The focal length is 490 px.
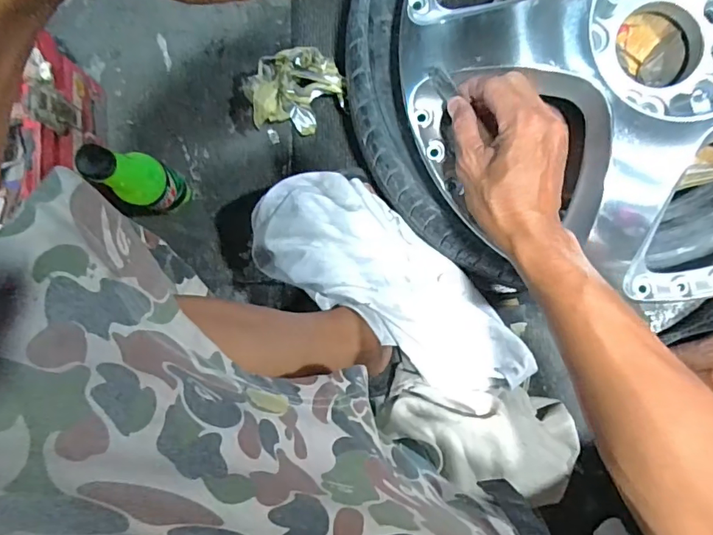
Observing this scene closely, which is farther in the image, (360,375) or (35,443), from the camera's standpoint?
(360,375)

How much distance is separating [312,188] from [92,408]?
0.389 metres

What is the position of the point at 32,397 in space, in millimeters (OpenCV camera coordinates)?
(-120, 48, 181)

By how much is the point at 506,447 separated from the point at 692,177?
1.053ft

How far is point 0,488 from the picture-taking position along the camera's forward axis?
6.65 inches

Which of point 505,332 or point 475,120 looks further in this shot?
point 505,332

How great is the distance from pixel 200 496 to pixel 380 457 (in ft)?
0.471

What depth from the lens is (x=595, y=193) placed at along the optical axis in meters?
0.396

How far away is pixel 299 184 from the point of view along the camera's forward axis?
0.552 m

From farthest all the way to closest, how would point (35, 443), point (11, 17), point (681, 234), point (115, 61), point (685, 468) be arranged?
point (115, 61), point (681, 234), point (685, 468), point (35, 443), point (11, 17)

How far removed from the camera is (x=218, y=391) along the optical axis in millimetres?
257

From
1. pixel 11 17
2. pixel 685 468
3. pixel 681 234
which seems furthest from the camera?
pixel 681 234

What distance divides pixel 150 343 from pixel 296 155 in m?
0.435

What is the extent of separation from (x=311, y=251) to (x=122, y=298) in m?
0.302

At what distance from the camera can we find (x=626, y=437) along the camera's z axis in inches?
11.11

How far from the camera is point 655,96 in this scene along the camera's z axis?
0.422 meters

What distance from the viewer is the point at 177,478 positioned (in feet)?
0.654

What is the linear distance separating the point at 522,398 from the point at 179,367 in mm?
457

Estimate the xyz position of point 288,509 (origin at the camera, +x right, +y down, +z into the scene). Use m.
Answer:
(-0.031, 0.109, 0.221)

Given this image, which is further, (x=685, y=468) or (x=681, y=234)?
(x=681, y=234)

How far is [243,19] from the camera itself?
2.077ft

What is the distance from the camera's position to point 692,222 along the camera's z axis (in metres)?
0.480

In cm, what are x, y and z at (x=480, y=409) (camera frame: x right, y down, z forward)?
(13.7, 15.6, 53.7)
